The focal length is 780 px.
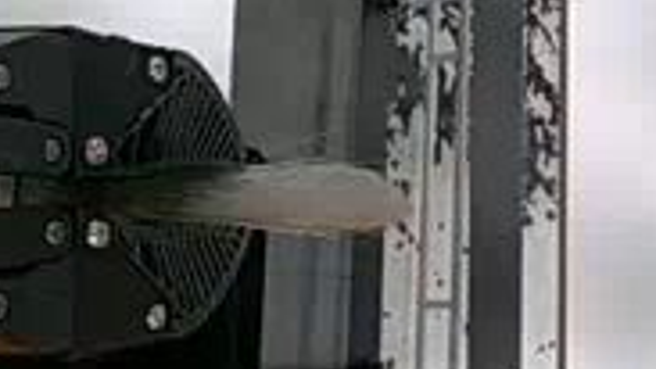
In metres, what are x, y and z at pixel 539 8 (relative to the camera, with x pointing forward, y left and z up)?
(2.759, -0.770, 0.644)

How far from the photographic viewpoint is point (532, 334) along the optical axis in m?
2.536

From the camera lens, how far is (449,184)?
2.169m

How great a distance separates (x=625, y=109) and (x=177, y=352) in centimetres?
109.1

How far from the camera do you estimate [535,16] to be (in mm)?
2737

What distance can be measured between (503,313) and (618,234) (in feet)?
3.788

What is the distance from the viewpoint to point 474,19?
2405 millimetres

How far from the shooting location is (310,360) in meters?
1.775

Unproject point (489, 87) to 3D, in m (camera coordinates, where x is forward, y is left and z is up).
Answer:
(2.440, -0.515, 0.309)

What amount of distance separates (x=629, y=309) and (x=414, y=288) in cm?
82.4

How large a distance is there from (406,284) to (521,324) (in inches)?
25.48

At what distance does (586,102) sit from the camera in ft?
4.032

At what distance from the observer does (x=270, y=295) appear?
5.593 ft

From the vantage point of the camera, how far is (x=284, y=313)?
5.677 ft

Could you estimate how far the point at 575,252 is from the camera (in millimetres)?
1153

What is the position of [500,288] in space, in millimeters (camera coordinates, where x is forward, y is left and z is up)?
(2399, -541, -328)

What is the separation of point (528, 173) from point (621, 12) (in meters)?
1.250

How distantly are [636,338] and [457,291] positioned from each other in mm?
598
